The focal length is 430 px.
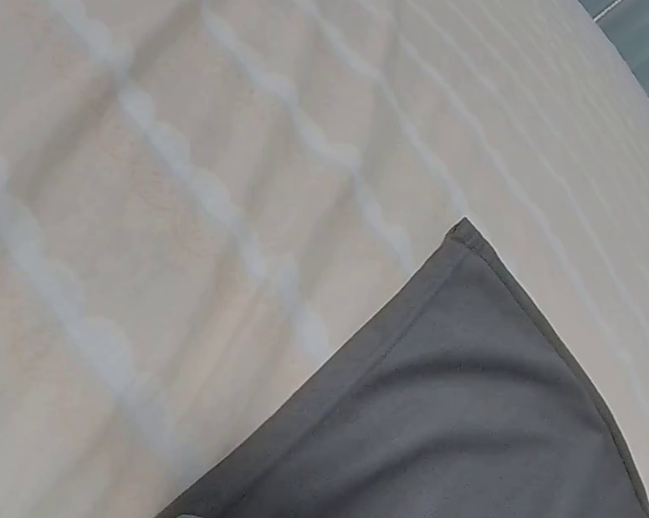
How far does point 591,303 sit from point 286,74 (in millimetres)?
290

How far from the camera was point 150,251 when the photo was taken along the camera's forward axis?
170 millimetres

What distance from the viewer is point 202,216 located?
0.188 m

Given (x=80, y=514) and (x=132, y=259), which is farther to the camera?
(x=132, y=259)

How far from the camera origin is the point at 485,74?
40.0cm

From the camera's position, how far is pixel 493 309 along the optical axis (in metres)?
0.249

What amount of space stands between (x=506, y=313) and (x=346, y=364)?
12.2cm

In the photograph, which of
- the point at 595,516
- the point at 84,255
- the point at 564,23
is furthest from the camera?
the point at 564,23

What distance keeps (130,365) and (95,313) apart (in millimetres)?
23

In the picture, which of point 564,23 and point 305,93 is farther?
point 564,23

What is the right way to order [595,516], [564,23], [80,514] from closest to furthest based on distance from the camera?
[80,514], [595,516], [564,23]

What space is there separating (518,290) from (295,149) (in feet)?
0.535

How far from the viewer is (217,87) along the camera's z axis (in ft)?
0.737

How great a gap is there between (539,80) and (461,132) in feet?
0.813

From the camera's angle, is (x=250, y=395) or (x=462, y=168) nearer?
(x=250, y=395)

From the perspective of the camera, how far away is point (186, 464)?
0.139 m

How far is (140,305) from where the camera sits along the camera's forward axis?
0.158 metres

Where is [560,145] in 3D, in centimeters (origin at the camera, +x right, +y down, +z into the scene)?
(24.3, -12.7, 42.7)

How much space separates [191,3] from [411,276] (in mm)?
204

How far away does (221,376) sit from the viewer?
0.526 ft

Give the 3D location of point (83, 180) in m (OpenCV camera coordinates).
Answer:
(-0.098, -0.036, 0.168)

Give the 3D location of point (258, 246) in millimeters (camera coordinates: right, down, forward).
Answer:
(-29, -6, 194)

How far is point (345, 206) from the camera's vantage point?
0.229m
